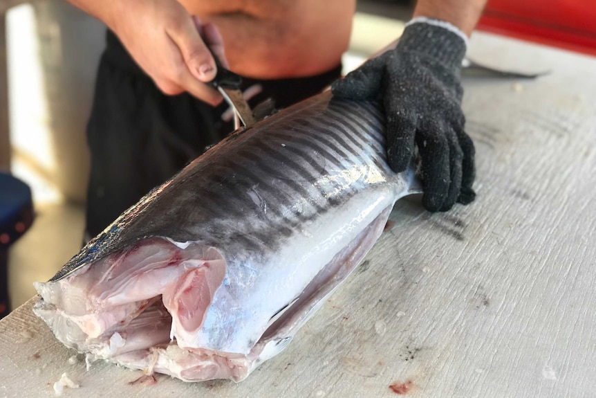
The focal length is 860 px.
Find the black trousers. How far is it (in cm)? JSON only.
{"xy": [157, 131], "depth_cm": 127.8}
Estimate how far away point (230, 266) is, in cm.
78.0
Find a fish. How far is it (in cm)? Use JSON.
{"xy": [232, 246], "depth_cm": 78.8}
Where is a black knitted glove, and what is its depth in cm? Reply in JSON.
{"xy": [422, 109], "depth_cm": 98.5}
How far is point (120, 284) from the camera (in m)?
0.773
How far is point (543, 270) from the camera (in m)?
0.923
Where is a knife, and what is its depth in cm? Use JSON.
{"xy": [232, 92], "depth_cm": 101.7}
